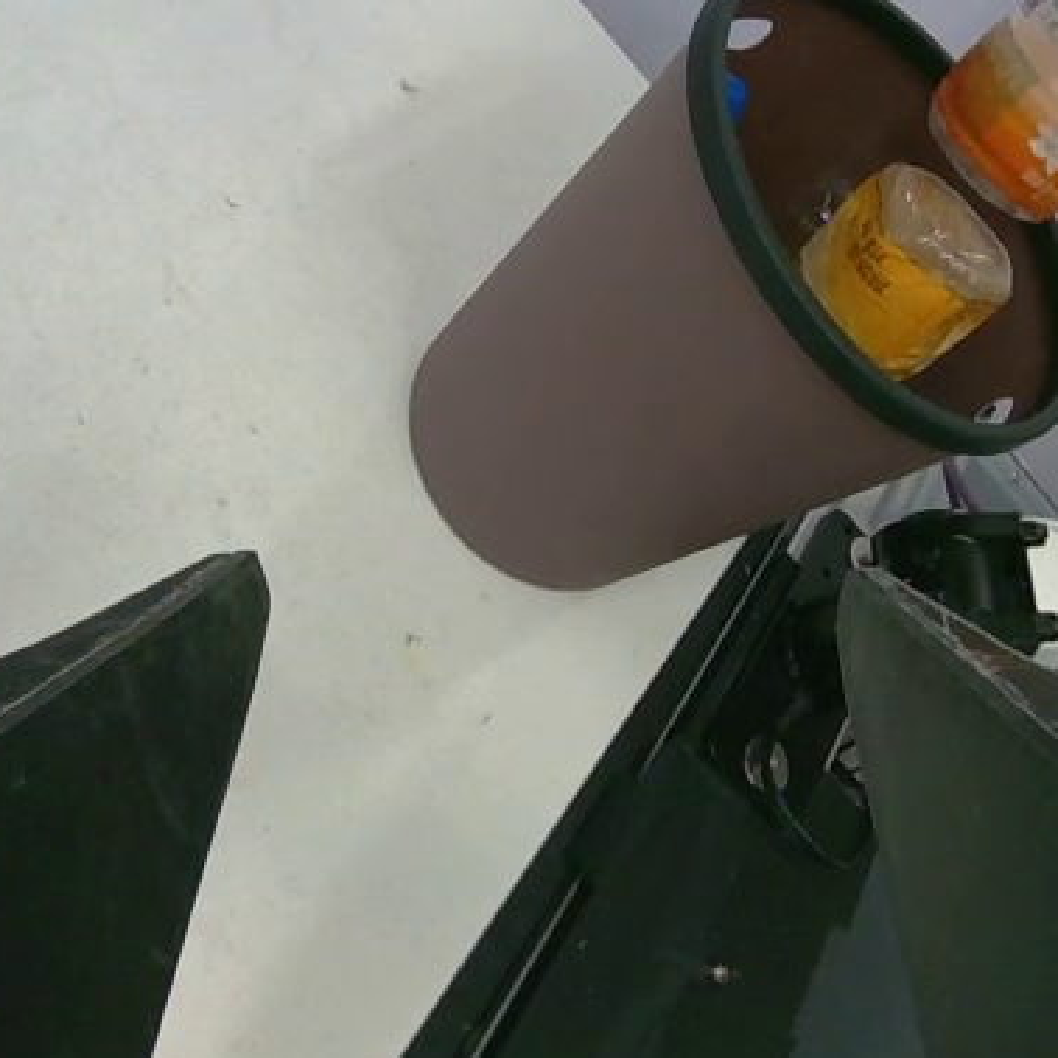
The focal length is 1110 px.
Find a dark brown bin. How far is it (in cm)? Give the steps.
Location: (639, 393)
Endpoints: (568, 185), (919, 467)
Size in the image = √((919 - 568)² + (467 - 185)²) = 450 px
Physical size ≈ 16.6 cm
Distance = focal length × physical size / size in the image = 1110 × 16.6 / 450 = 40.9 cm
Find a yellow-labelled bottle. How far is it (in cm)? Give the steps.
Location: (908, 267)
Endpoints: (848, 200), (964, 336)
Size in the image = √((964 - 848)² + (336 - 200)²) = 179 px
Physical size ≈ 6.1 cm
Distance = focal length × physical size / size in the image = 1110 × 6.1 / 179 = 37.8 cm
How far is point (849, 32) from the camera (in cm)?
43.5
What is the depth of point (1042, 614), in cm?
49.7
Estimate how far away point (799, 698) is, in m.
0.597
